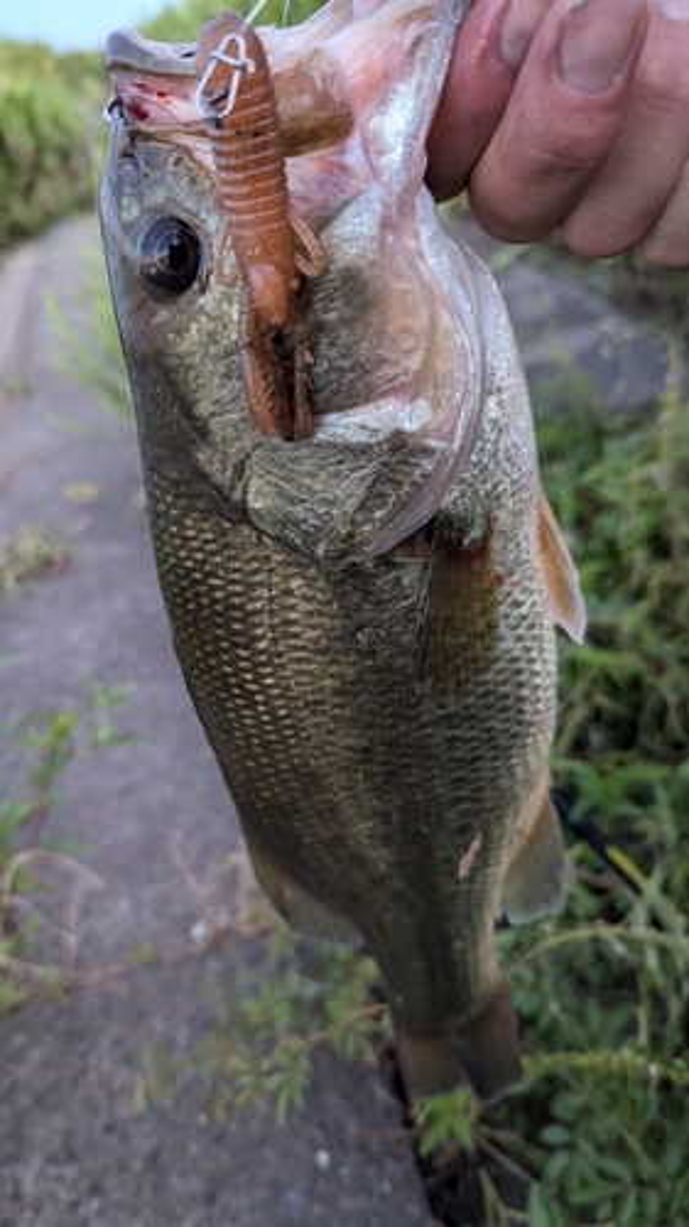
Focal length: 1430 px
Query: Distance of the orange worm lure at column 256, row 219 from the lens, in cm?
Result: About 29.0 centimetres
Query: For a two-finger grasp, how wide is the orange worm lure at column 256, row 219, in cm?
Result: About 1.4 centimetres
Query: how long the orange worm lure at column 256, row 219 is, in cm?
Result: About 8.5 centimetres
